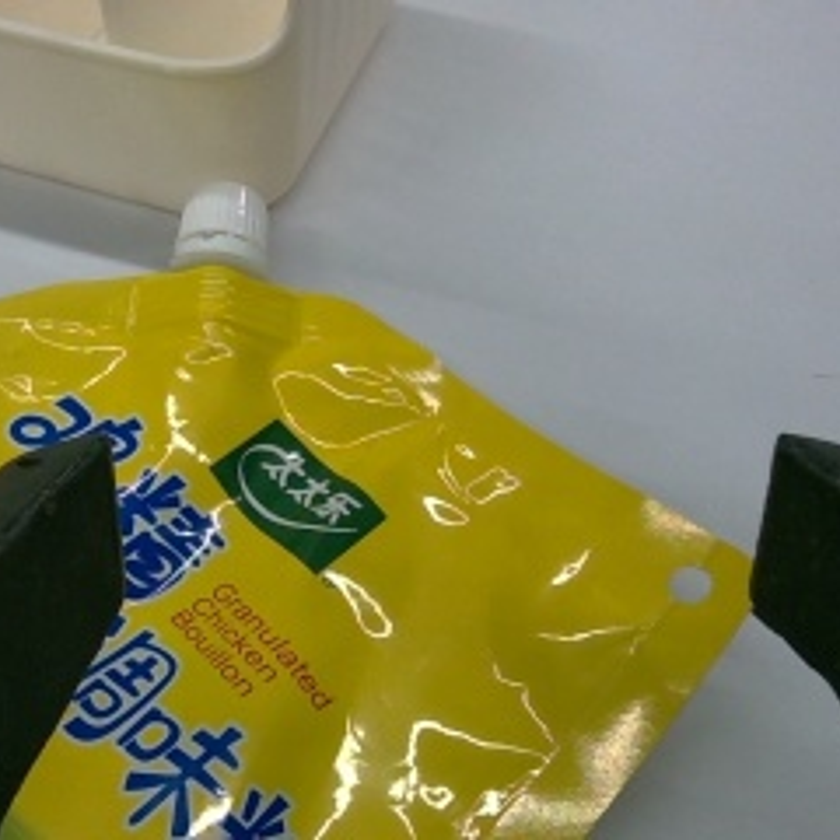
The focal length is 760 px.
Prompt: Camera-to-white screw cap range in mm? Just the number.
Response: 165

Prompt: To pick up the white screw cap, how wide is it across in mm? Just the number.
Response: 18

